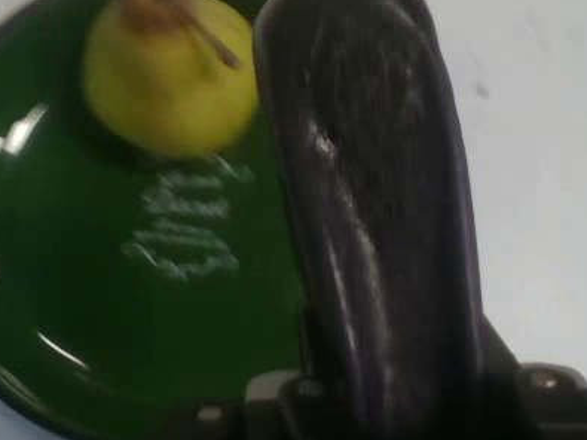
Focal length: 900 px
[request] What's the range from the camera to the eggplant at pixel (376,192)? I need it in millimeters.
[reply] ~156mm.
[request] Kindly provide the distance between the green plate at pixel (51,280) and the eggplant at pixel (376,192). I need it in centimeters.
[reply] ~27.0cm.
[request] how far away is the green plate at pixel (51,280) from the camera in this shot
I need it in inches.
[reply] ~15.6in.
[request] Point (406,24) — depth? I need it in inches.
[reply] ~6.4in.
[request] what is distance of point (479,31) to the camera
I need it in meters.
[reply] ~0.461m.
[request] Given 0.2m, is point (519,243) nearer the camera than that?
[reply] No.
